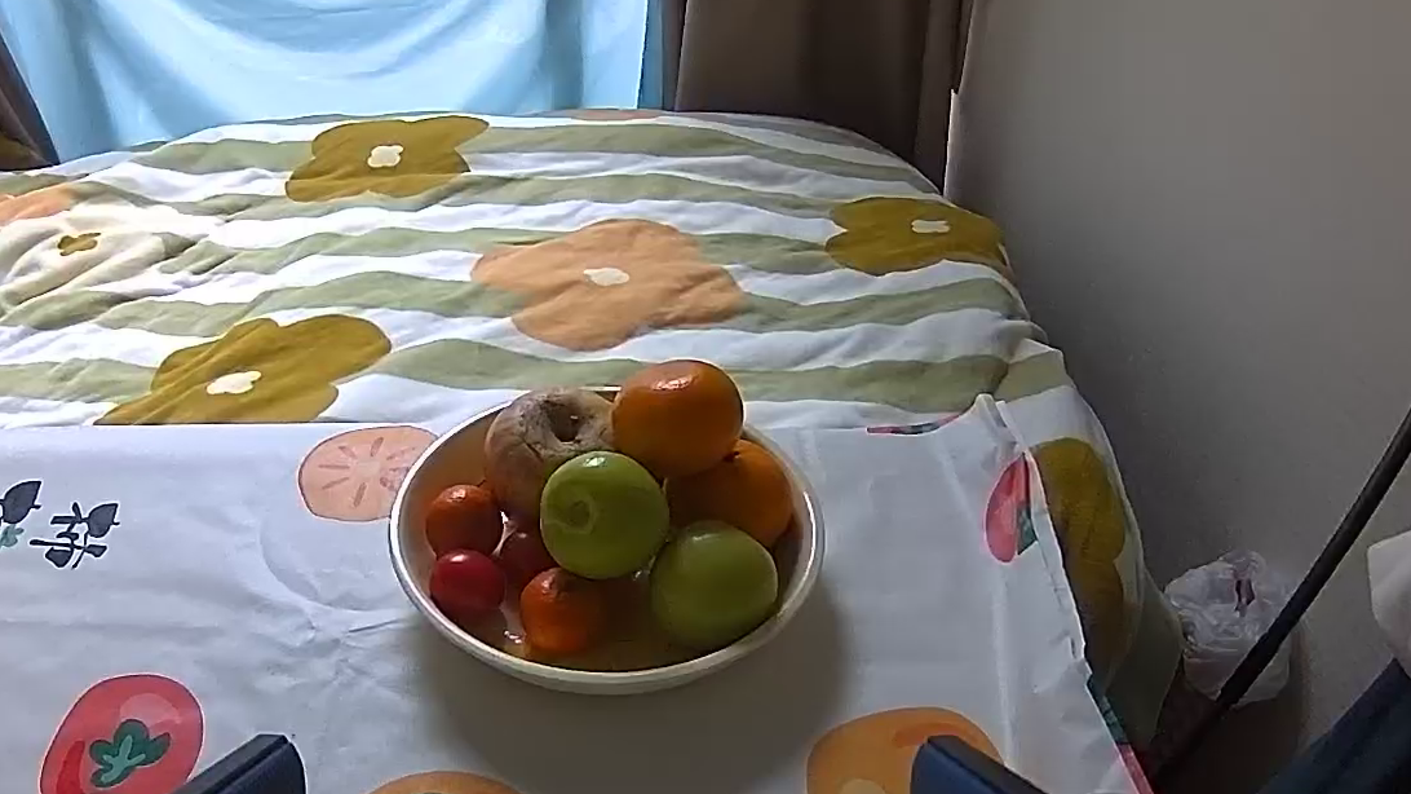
is the plastic bag at <1229, 600> left or right of the bowl at <640, 658> in this picture?
A) left
B) right
Answer:
B)
relative to the large orange at <676, 413>, is the plastic bag at <1229, 600> left or right in the picture?
A) left
B) right
Answer:
B)
Relative to the camera, is the plastic bag at <1229, 600> closer or farther than the bowl at <640, 658>?
A) closer
B) farther
Answer:
B)
in the photo, does the large orange at <676, 413> have to go down or up to get to the bowl at <640, 658>?
A) down
B) up
Answer:
A)
If a person carried the large orange at <676, 413> to the plastic bag at <1229, 600>, would they be moving it farther from the camera or closer to the camera?
A) farther
B) closer
Answer:
A)
In the robot's view, is the large orange at <676, 413> wider than 0.035 metres?
A) Yes
B) No
Answer:
A)
